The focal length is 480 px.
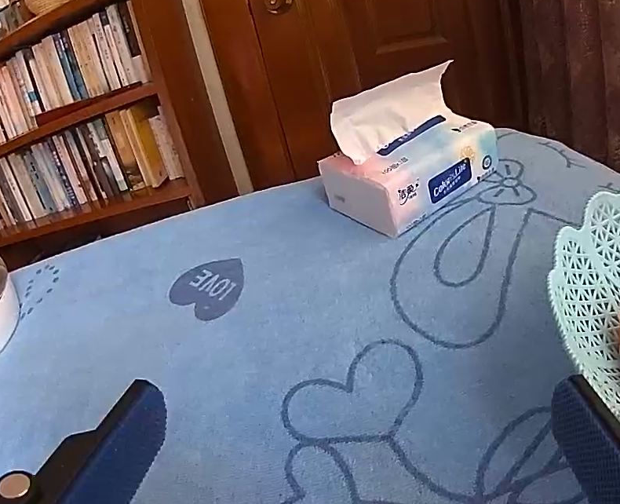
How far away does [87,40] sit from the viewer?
40.23 inches

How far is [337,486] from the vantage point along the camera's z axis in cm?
19.5

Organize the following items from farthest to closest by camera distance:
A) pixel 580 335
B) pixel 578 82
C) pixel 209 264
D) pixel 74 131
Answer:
pixel 74 131
pixel 578 82
pixel 209 264
pixel 580 335

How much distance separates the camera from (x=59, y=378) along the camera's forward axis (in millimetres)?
305

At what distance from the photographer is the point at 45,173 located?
121.5 centimetres

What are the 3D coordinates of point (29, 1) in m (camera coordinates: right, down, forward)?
(-0.703, -0.597, 0.919)

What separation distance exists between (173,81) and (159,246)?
729mm

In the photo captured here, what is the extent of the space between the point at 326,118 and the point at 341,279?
3.273ft

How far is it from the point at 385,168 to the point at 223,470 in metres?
0.233

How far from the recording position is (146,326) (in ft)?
1.104

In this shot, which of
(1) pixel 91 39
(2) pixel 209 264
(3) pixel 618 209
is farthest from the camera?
(1) pixel 91 39

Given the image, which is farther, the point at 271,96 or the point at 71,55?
the point at 271,96

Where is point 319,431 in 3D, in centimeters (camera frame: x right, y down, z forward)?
(0.4, 8.7, 22.3)

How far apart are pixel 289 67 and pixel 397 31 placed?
0.294 m

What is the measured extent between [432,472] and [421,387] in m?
0.050

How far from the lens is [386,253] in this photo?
1.109ft

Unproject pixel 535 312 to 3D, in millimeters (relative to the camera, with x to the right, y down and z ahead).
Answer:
(125, 34, 247)

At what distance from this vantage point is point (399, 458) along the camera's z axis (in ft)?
0.651

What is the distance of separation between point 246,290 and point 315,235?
3.02 inches

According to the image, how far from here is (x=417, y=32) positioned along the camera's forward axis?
1.110m

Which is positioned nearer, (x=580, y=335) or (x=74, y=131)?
(x=580, y=335)

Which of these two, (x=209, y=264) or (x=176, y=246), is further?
(x=176, y=246)

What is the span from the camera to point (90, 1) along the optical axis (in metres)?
0.900
